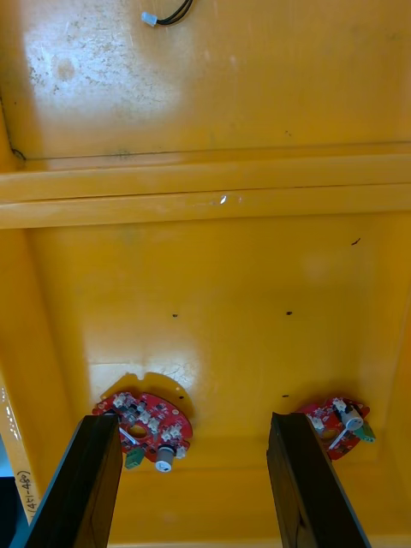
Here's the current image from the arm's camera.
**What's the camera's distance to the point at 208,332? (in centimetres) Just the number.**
28.5

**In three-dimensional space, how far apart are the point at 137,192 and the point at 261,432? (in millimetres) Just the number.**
263

